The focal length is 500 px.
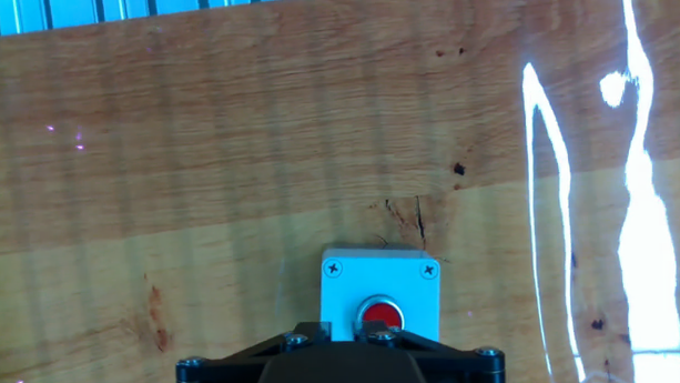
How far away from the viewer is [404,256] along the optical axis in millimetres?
319

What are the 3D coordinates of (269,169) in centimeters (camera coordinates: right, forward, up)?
(-5.6, 39.3, 1.7)

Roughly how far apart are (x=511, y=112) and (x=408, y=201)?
0.350ft

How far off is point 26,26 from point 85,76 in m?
0.060

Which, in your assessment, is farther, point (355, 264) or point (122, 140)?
point (122, 140)

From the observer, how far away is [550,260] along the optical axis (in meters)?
0.398

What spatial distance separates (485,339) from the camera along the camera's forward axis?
39.8 centimetres

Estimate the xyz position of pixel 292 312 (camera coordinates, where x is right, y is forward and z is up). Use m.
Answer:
(-0.038, 0.395, -0.096)

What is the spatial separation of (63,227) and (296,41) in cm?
23.0

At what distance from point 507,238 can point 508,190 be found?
3.8 cm

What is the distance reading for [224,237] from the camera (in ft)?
1.289

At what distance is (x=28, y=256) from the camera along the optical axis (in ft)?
1.276

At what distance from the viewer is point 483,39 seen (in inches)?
15.53

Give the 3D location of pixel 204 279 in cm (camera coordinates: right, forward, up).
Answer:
(-10.6, 39.3, -6.9)

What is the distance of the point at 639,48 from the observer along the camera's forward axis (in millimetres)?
396

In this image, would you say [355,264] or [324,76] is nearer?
[355,264]

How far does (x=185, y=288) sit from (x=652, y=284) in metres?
0.372

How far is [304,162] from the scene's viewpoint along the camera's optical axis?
1.291ft

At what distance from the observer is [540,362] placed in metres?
0.399

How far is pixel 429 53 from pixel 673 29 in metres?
0.195
